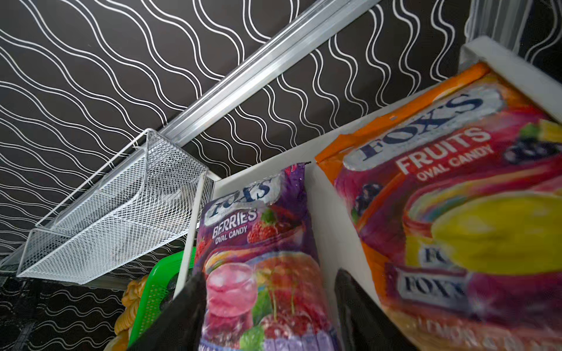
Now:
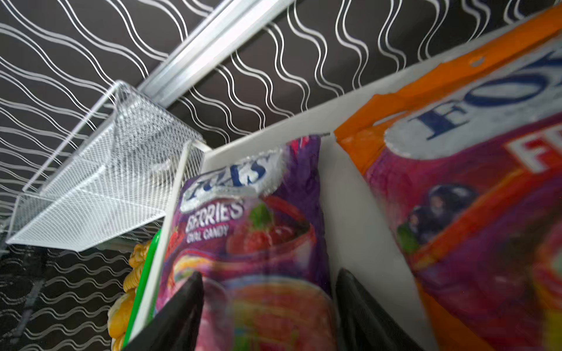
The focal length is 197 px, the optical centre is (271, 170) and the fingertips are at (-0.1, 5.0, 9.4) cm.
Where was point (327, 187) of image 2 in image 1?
[312, 197]
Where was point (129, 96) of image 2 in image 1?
[155, 139]
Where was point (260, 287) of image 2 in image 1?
[273, 259]
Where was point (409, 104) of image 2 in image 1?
[358, 140]
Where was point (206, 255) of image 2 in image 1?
[232, 248]
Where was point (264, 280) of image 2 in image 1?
[275, 254]
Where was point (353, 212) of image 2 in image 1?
[328, 210]
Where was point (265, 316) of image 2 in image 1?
[278, 275]
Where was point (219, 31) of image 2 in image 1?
[228, 92]
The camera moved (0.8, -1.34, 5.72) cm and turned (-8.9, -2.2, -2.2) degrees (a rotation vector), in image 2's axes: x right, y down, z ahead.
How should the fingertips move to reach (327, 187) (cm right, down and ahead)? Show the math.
Match in image 1: (312, 197)
Lens distortion: small
Corrected for the turn = (312, 197) rotated by (8.9, 2.2, 2.2) degrees = (319, 168)
Disparity in y = 168 - 187 = -19 px
Pixels from centre = 168 - 170 = -2 px
Depth = (focal length × move down - pixels from centre × move ahead) / disparity = (197 × (-1.34) - (-2) × 5.72) / (-19) = (-263.98 - (-11.44)) / (-19) = -252.54 / (-19) = 13.3 cm
Right of the camera = (x - centre x) × depth / focal length = (327 - 271) × 13.3 / 197 = 3.8 cm
Down from the camera = (y - centre y) × depth / focal length = (187 - 170) × 13.3 / 197 = 1.1 cm
From the fingertips = (right, down, depth) - fingertips = (3.8, 1.1, 13.3) - (-0.1, 5.0, 9.4) = (3.9, -3.9, 3.9) cm
Between the fingers? no
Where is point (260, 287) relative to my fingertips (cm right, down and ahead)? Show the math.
Match in image 1: (273, 259)
Lens distortion: small
Corrected for the turn = (273, 259) rotated by (8.9, 2.2, 2.2) degrees = (278, 225)
Disparity in y = 225 - 287 = -62 px
Pixels from centre = 225 - 170 = 55 px
Depth = (focal length × move down - pixels from centre × move ahead) / disparity = (197 × (-1.34) - 55 × 5.72) / (-62) = (-263.98 - 314.6) / (-62) = -578.58 / (-62) = 9.3 cm
Right of the camera ≈ -0.5 cm
Down from the camera ≈ 5.2 cm
From the fingertips = (right, down, depth) - fingertips = (-0.5, 5.2, 9.3) - (-0.1, 5.0, 9.4) = (-0.4, 0.2, -0.1) cm
Between the fingers? yes
